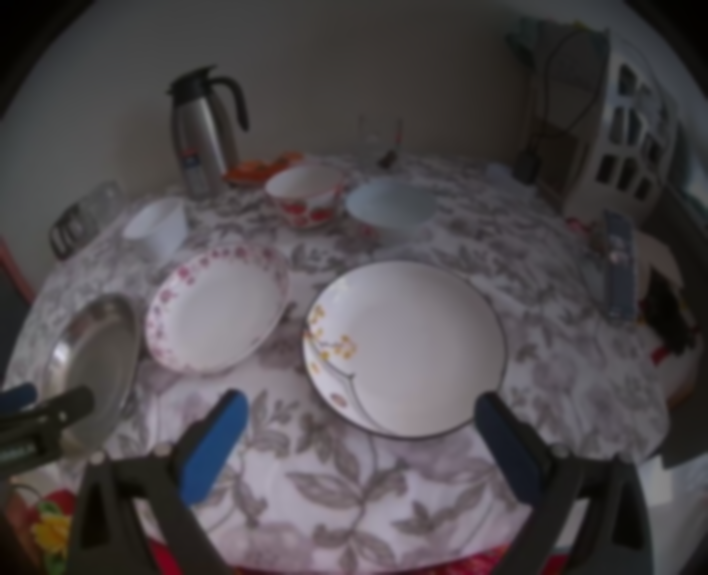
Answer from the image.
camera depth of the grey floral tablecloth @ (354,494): 0.173 m
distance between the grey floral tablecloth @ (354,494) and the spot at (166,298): 0.299 m
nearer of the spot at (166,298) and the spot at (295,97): the spot at (166,298)
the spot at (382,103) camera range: 0.487 m
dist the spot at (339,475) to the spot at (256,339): 0.147 m
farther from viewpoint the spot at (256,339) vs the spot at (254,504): the spot at (256,339)
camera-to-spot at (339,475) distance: 0.183 m
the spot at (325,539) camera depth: 0.149 m
